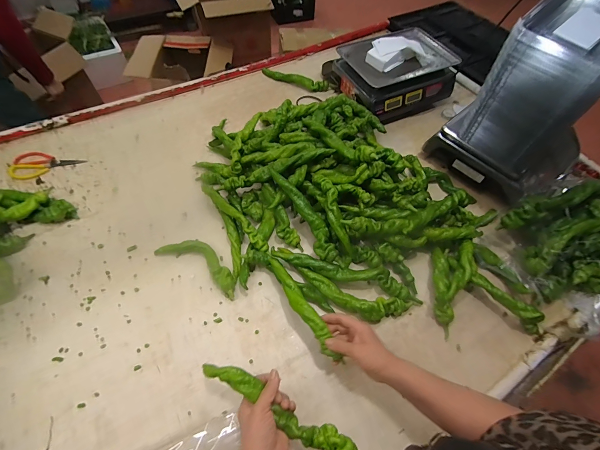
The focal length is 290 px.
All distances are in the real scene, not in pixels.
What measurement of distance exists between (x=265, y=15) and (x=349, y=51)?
165.8cm

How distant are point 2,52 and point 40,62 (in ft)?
0.38

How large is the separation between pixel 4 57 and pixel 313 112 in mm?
1234

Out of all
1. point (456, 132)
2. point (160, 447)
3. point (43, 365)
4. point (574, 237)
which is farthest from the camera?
point (456, 132)

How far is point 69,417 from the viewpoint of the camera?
0.50 meters

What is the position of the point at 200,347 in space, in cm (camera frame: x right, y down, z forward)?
(-19.7, 24.3, 56.8)

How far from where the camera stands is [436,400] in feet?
1.33

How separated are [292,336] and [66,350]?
436 mm

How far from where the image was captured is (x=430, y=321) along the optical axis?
0.62 m

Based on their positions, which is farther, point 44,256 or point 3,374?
point 44,256

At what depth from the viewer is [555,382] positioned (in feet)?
4.25

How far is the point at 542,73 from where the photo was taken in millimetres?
524

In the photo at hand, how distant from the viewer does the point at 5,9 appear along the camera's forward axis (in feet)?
3.37

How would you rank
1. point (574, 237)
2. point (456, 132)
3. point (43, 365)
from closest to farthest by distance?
point (43, 365)
point (574, 237)
point (456, 132)

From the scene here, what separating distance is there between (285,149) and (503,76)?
477 millimetres

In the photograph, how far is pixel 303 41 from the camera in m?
1.80

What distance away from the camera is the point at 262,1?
6.811 feet

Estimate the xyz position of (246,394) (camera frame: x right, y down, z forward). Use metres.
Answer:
(-0.079, 0.251, 0.425)

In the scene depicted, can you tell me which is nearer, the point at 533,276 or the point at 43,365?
the point at 43,365

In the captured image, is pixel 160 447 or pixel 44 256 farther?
pixel 44 256

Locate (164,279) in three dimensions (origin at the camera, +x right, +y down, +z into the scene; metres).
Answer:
(-0.302, 0.122, 0.642)

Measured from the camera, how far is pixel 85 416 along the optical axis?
1.649ft

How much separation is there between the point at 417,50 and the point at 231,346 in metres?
1.03
